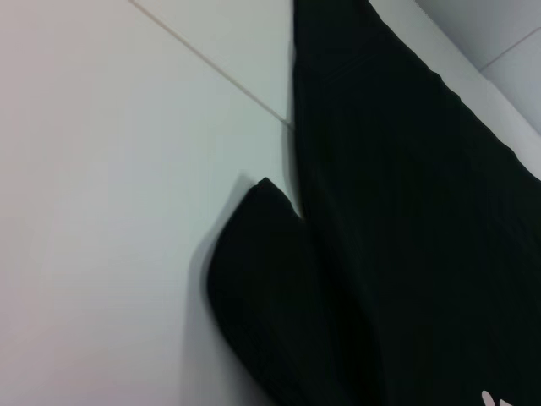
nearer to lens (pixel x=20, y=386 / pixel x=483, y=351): Pixel x=20, y=386.
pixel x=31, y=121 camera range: 19.6 cm.
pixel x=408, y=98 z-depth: 53.4 cm.
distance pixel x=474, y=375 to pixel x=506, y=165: 41.6 cm.
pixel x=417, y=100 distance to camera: 55.1 cm.
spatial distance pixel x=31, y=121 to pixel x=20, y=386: 9.9 cm.
